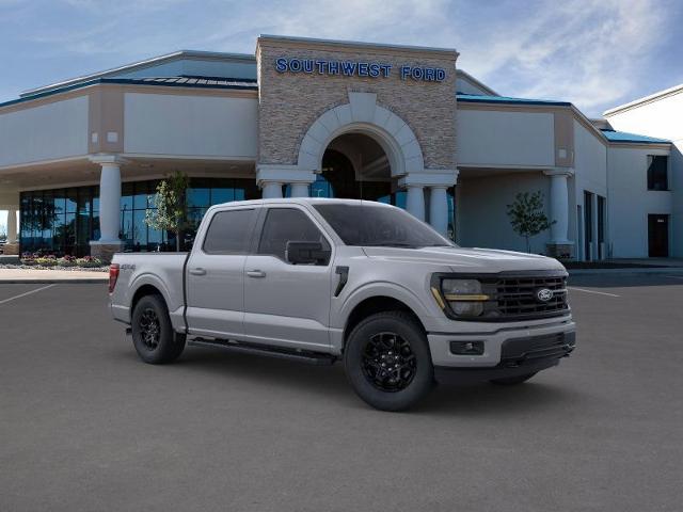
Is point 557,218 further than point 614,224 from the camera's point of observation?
No

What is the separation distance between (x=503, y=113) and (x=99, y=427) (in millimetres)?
31058

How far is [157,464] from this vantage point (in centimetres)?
436

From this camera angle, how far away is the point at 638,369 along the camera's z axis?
770 centimetres

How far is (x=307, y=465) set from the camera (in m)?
4.34

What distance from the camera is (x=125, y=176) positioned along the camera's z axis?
3831cm

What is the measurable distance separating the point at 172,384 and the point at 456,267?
3.33 meters

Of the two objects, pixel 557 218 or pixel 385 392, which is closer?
pixel 385 392

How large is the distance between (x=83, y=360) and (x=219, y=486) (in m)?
5.05

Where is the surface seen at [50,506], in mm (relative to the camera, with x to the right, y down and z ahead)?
(-1624, 1398, 3664)

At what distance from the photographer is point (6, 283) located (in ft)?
77.3

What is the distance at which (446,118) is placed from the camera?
3139cm

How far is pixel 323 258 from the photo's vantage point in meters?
6.34

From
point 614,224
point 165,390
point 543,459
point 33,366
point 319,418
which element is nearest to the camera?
point 543,459

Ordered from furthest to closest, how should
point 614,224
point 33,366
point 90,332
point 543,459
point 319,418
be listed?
point 614,224
point 90,332
point 33,366
point 319,418
point 543,459

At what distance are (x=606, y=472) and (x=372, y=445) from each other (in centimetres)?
158

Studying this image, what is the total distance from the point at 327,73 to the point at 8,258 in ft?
106

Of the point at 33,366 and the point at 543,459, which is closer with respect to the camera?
the point at 543,459

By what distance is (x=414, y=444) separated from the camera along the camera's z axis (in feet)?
15.8

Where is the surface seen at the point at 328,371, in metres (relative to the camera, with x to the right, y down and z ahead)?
(-0.16, 1.36, 7.69)

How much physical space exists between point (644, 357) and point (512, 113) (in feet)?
87.8

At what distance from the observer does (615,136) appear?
46.5 meters

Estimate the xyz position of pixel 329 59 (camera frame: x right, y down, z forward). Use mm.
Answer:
(-559, -8975, 29906)
